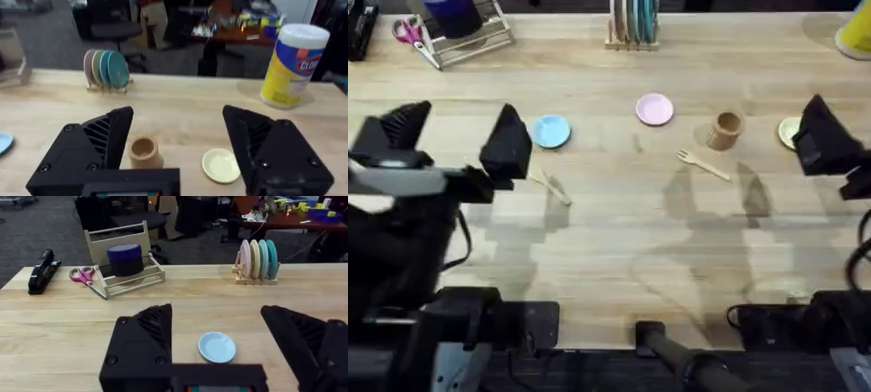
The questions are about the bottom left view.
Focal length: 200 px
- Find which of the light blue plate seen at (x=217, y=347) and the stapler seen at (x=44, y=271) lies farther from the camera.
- The stapler.
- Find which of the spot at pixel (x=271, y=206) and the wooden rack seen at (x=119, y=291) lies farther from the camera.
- The spot at pixel (x=271, y=206).
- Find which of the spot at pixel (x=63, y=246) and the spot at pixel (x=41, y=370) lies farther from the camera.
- The spot at pixel (x=63, y=246).
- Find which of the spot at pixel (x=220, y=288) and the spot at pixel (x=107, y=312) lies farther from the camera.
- The spot at pixel (x=220, y=288).
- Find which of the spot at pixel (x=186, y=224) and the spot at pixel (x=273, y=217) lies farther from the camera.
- The spot at pixel (x=186, y=224).
